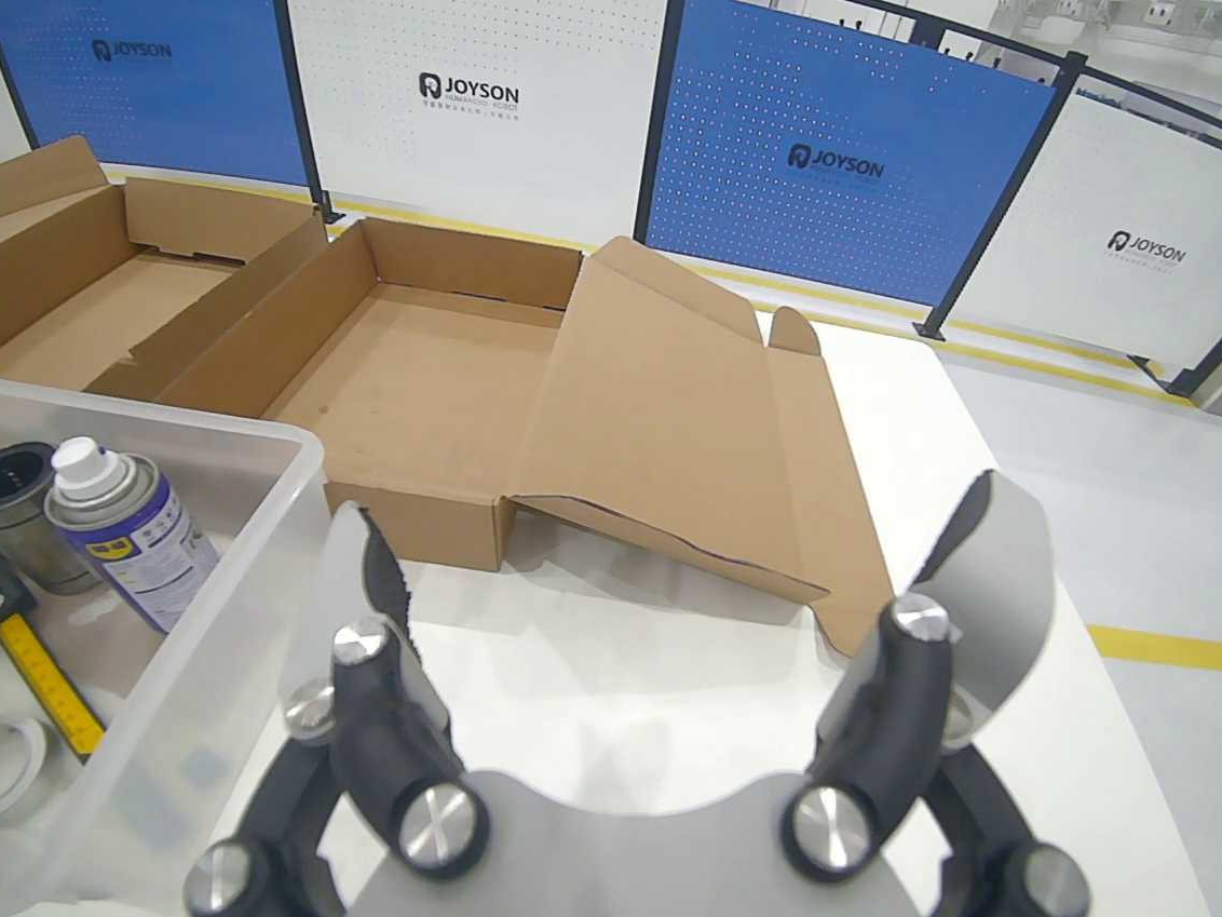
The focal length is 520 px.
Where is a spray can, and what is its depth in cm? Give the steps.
Pixel: (135, 538)
Opposite edges: (90, 564), (170, 482)
Size in pixels = √((170 - 90)² + (564 - 482)²) = 115 px
Physical size ≈ 4.8 cm
Depth = focal length × physical size / size in pixels = 520 × 4.8 / 115 = 21.7 cm
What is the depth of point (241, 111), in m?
2.048
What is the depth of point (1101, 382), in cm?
241.0
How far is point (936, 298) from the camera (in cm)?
242.8
